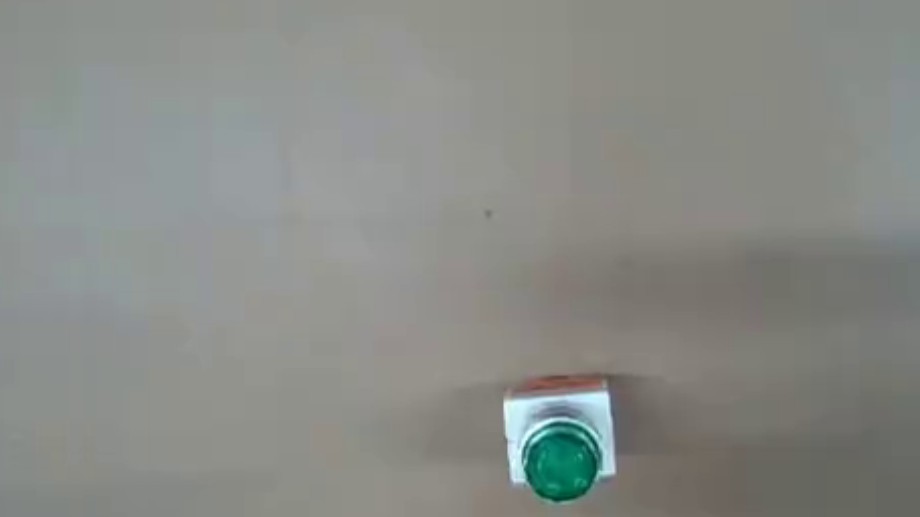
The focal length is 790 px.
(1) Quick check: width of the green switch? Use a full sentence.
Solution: To grasp the green switch, the gripper must open about 23 millimeters.
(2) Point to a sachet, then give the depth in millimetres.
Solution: This photo doesn't show any sachet.
